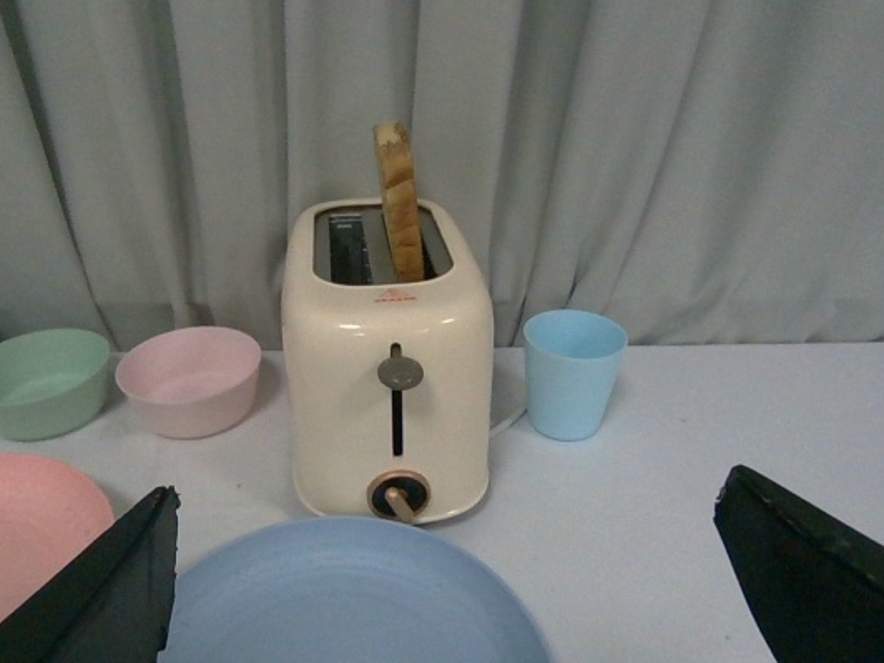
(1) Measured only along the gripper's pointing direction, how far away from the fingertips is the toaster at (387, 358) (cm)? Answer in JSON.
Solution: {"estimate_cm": 23}
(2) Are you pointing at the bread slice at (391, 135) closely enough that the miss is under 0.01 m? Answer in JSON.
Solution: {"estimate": false}
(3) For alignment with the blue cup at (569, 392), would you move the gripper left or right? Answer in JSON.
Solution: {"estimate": "right"}
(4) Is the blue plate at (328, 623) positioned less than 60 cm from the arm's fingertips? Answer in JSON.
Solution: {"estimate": true}
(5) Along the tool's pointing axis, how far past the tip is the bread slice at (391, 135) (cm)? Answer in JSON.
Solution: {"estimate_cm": 35}
